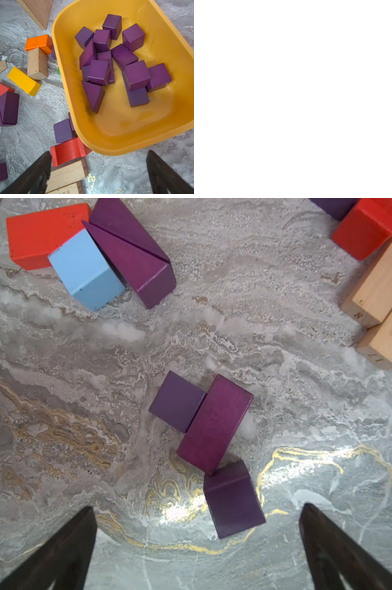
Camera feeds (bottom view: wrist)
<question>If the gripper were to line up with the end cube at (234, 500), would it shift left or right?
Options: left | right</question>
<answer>right</answer>
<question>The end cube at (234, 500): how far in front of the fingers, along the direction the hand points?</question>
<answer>1.1 in</answer>
